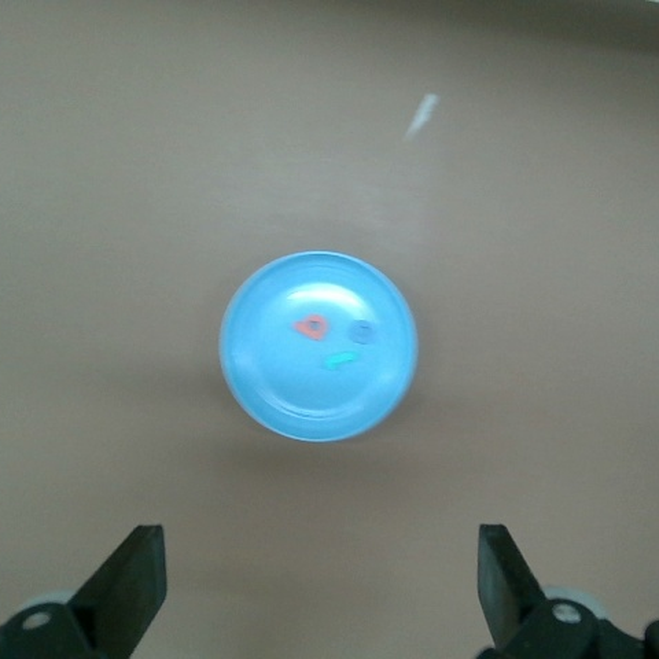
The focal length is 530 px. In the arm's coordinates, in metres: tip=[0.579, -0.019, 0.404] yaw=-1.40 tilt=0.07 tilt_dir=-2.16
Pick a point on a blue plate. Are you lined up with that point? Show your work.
Blue plate: at (317, 343)
Going straight down, the gripper lands at: (328, 343)
Gap right in the picture ≈ -0.011 m
Gap up in the picture ≈ 0.000 m
Picture right, in the arm's axes = (cos(yaw), sin(yaw)) = (cos(-1.40), sin(-1.40)) = (0.170, -0.985)
Picture up, in the arm's axes = (-sin(yaw), cos(yaw)) = (0.985, 0.170)
Move = gap right × picture right + gap up × picture up = -0.011 × (0.170, -0.985) + 0.000 × (0.985, 0.170) = (-0.002, 0.011) m
Goal = tip + move = (0.579, -0.019) + (-0.002, 0.011) = (0.577, -0.008) m
Distance to move = √((-0.002)² + 0.011²) = 0.011 m
Lined up (within 0.02 m)? 0.011 < 0.02, so yes
